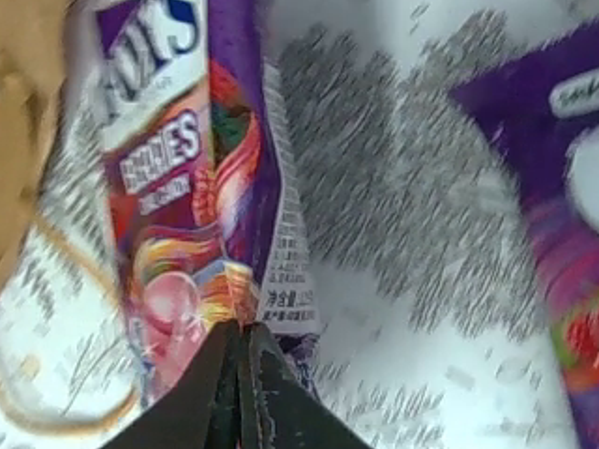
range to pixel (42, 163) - 0.27m
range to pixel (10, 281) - 0.30m
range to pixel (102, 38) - 0.26m
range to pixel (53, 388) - 0.29m
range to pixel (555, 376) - 0.21m
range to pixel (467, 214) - 0.21m
